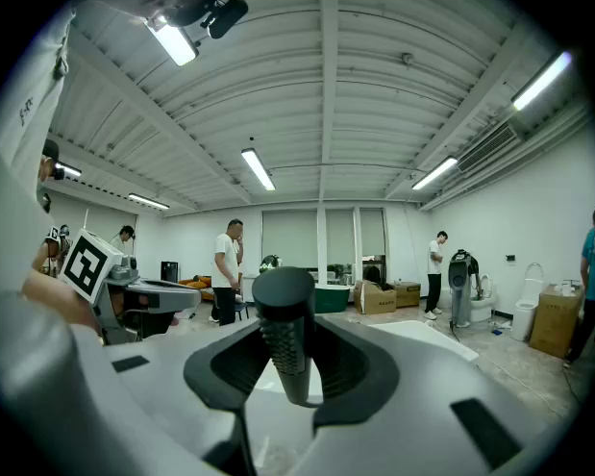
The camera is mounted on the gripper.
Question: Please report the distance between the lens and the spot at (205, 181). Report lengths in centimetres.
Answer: around 269.1 centimetres

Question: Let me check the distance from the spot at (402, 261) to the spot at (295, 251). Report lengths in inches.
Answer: around 108.4 inches

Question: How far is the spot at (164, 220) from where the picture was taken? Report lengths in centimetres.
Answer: around 401.0 centimetres

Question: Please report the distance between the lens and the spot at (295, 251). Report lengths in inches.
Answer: around 145.1 inches

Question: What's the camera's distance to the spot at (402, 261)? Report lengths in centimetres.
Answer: around 320.8 centimetres

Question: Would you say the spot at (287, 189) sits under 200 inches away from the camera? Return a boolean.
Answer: true

